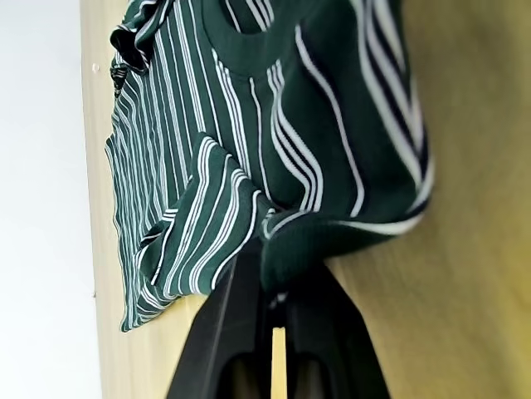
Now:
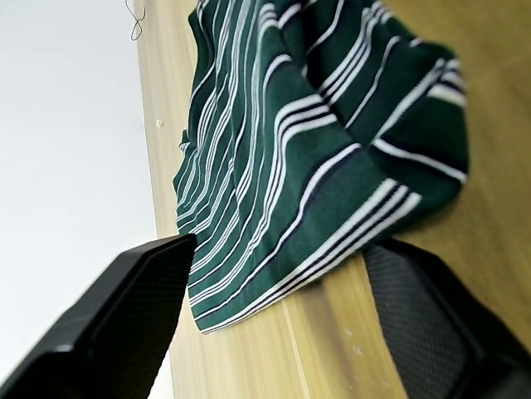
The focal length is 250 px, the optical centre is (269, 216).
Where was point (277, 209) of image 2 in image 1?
[209, 186]
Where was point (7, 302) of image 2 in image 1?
out of view
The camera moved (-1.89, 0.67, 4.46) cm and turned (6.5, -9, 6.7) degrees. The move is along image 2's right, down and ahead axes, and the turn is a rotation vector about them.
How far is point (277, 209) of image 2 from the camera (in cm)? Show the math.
Same point in image 1: (209, 186)
Lens distortion: small
With the camera's turn undone = (209, 186) rotated by (-6.5, 9, -6.7) degrees = (248, 220)
Disparity in x = 248 - 277 = -29 px
Pixels from centre = 248 - 269 = -21 px
Depth = (focal length * move right - pixels from centre * move ahead) / disparity = (250 * (-1.89) - (-21) * 4.46) / (-29) = (-472.5 - (-93.66)) / (-29) = -378.84 / (-29) = 13.1 cm
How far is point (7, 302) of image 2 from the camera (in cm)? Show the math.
Same point in image 1: out of view, so can't triangulate
Depth ≈ 53.9 cm
